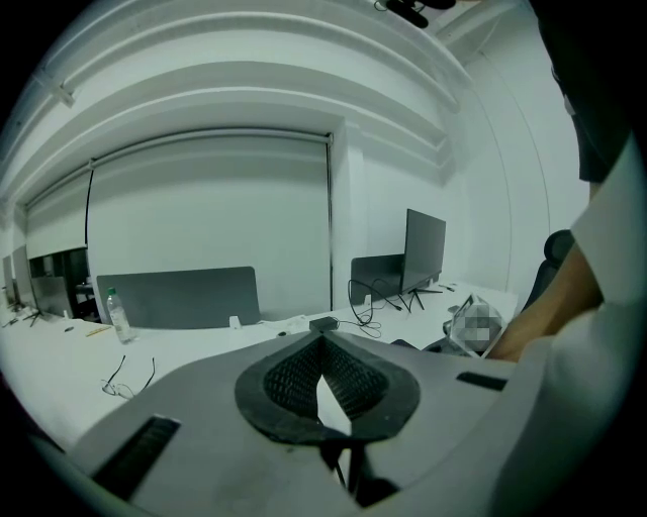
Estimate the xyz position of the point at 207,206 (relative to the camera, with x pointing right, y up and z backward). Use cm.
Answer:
(-60.9, 27.0, -67.3)

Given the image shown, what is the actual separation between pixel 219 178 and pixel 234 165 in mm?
106

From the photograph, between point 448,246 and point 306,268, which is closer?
point 306,268

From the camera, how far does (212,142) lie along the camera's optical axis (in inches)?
24.72

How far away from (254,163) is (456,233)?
1.599 metres

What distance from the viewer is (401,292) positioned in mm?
612

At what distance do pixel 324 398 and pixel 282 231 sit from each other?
2.515ft

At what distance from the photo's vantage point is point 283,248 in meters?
0.848

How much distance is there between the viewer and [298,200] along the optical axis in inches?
33.45

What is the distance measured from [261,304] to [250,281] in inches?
13.65

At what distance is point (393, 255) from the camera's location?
794 mm

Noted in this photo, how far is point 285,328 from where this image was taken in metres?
0.542

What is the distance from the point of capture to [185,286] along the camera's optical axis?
454mm

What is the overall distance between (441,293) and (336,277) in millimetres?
699

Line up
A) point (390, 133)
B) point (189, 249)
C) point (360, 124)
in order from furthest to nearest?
1. point (390, 133)
2. point (360, 124)
3. point (189, 249)

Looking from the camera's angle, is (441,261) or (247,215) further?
(441,261)

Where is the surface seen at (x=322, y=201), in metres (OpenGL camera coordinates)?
(0.002, 0.345, -0.904)

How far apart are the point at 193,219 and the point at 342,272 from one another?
2.855 feet

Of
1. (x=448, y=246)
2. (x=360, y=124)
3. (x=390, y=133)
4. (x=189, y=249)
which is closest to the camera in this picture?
(x=189, y=249)

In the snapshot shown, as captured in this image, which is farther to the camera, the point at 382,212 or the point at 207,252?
the point at 382,212

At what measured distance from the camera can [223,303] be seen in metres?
0.516

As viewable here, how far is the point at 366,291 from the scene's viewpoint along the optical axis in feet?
2.440

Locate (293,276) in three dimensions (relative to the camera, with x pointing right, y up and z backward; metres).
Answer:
(-0.171, -0.112, -0.885)
